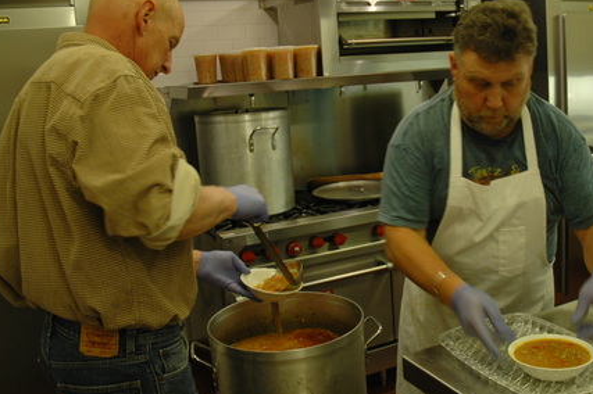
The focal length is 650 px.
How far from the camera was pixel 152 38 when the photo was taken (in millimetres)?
1819

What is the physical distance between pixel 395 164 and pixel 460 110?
24cm

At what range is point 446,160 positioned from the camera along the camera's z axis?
1882 mm

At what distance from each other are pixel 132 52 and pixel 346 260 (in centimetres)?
176

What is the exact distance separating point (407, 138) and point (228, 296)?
1.51 metres

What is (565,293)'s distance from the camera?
429cm

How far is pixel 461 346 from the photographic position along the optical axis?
152cm

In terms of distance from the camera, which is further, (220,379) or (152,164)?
(220,379)

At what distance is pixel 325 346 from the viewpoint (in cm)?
177

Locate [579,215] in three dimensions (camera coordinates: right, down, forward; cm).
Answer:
(84, 6, 188)

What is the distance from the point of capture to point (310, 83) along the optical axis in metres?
3.26

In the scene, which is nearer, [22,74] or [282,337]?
[282,337]

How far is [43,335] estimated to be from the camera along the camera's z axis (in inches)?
74.0

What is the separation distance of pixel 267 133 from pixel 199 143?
1.14 ft

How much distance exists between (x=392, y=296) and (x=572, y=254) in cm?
164

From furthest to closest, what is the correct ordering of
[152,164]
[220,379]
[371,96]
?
[371,96] → [220,379] → [152,164]

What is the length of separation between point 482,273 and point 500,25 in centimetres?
75

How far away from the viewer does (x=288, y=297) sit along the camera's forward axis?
83.8 inches

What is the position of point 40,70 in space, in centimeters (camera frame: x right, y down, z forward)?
(-64, -32, 167)

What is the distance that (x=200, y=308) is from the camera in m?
3.27

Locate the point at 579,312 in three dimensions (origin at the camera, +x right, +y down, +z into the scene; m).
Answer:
(0.70, 0.29, 1.58)

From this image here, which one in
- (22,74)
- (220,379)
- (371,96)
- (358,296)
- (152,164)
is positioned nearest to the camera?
(152,164)

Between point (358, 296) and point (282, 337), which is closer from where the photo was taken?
point (282, 337)
